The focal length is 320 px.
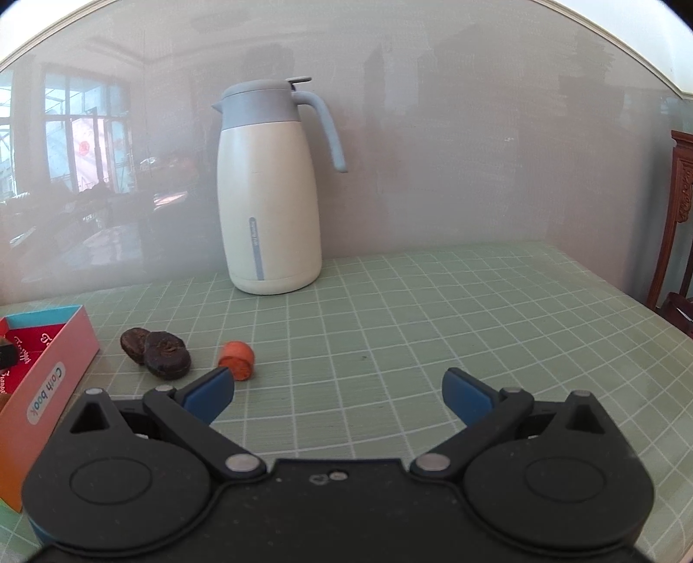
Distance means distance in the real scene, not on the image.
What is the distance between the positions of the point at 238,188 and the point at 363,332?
0.216m

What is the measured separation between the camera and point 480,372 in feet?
0.827

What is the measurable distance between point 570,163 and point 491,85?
0.806 ft

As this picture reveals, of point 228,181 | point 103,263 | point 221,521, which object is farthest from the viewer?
point 103,263

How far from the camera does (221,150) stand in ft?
1.141

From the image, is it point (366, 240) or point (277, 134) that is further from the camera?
point (366, 240)

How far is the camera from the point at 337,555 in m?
0.035

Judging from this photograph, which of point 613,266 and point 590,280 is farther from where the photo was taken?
point 613,266

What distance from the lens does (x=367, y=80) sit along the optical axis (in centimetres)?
41.2

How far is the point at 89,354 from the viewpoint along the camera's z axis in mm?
274

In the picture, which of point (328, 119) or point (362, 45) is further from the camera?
point (362, 45)

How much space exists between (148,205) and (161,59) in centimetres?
24.6

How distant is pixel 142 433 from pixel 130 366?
25.9cm

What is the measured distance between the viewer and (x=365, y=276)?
0.436 meters

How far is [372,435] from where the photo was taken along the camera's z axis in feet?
0.675

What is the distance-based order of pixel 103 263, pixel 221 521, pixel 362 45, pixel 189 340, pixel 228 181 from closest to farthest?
pixel 221 521
pixel 189 340
pixel 228 181
pixel 362 45
pixel 103 263

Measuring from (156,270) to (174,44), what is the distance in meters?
0.385

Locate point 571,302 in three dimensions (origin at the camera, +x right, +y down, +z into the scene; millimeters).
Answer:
(299, 11, 338)

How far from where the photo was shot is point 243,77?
0.387 metres

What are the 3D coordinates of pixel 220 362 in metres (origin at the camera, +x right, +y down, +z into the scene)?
(-0.097, 0.055, 0.247)

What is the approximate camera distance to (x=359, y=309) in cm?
35.8

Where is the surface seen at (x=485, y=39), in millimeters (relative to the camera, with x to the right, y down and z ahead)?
(255, -446, 389)

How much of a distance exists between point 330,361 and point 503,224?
0.450 m
